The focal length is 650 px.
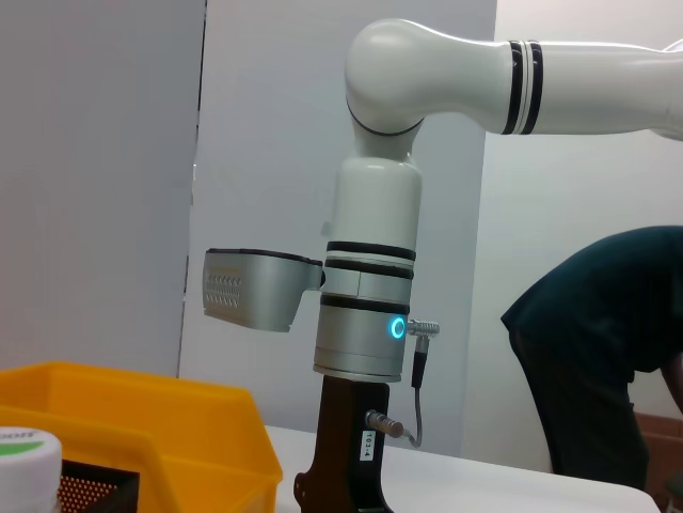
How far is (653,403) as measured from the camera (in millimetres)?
2622

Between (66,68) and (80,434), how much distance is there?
0.41 metres

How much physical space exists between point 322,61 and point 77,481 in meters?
0.69

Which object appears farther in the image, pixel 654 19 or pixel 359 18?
pixel 654 19

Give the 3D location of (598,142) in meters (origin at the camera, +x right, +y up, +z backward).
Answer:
(1.002, 0.447, -2.494)

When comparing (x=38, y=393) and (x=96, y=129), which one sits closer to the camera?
(x=38, y=393)

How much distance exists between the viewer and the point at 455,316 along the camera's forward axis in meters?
0.90

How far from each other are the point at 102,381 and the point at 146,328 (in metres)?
0.29

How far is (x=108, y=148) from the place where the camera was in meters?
0.72

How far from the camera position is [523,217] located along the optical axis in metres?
2.55

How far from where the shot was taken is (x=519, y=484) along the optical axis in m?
0.70

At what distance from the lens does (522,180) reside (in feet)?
8.32

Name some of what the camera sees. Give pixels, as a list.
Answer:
- person (598, 374)

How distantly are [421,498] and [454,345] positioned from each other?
0.963 feet

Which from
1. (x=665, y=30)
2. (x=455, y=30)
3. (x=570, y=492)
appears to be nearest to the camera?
(x=570, y=492)

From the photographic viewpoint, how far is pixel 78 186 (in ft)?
2.23

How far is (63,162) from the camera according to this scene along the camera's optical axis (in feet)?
2.15

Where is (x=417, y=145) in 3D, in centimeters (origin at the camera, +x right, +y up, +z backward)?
(11.5, 15.8, -90.1)
